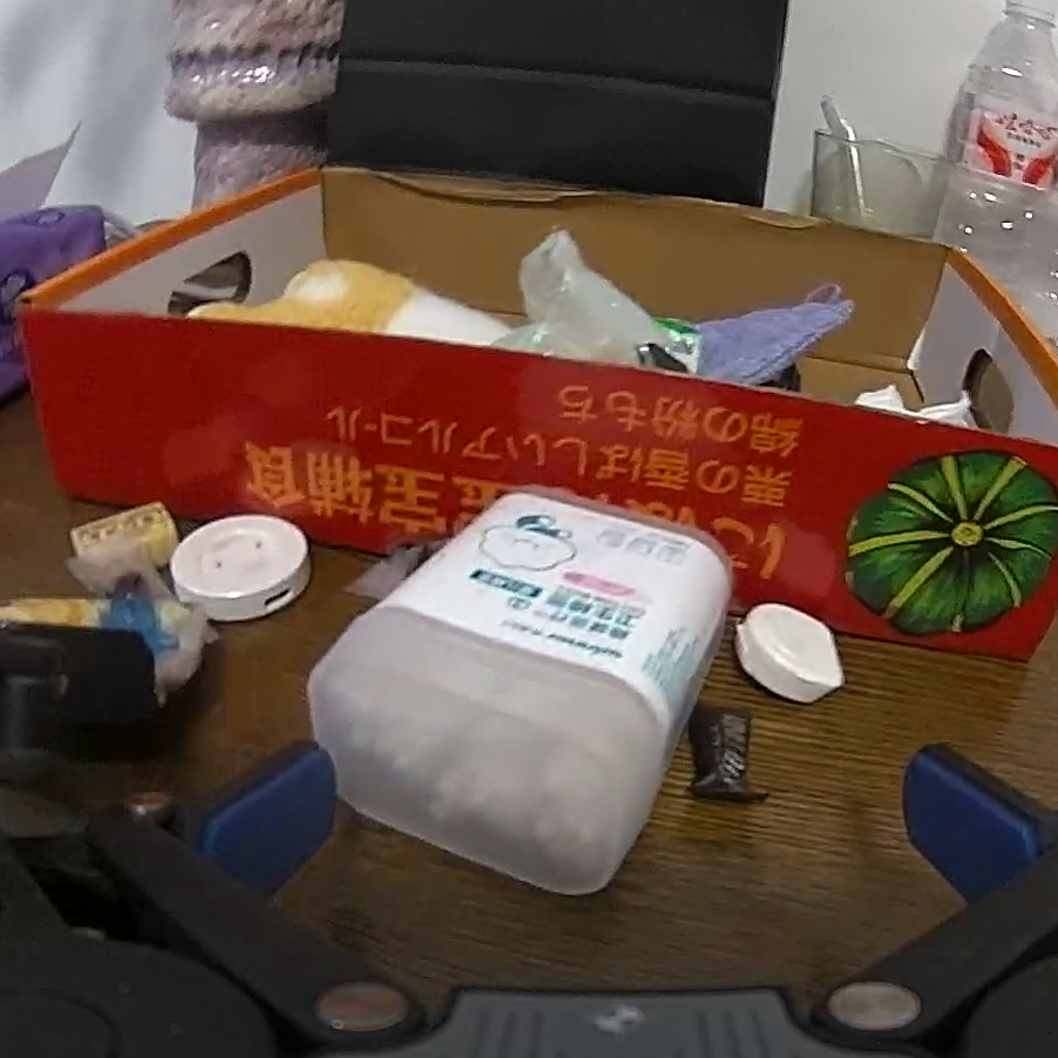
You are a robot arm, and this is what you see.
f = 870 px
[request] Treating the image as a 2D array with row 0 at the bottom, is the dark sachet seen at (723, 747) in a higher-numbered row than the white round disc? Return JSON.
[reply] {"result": "no"}
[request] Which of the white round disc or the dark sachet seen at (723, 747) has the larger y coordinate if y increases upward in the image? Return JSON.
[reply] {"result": "the white round disc"}
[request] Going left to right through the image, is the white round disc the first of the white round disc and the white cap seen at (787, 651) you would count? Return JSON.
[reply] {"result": "yes"}
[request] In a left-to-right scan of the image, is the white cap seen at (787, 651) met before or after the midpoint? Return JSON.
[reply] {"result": "after"}
